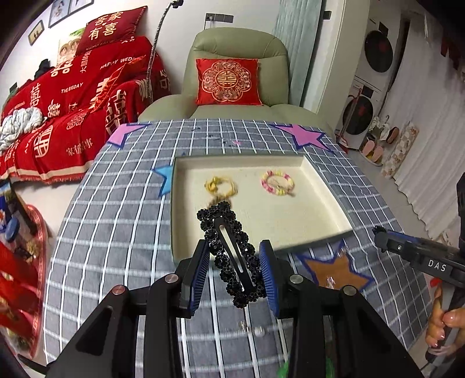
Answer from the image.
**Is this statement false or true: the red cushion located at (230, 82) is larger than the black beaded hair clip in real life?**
true

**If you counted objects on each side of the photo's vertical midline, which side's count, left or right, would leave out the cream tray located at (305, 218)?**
left

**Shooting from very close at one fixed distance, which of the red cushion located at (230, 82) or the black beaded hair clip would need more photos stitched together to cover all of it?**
the red cushion

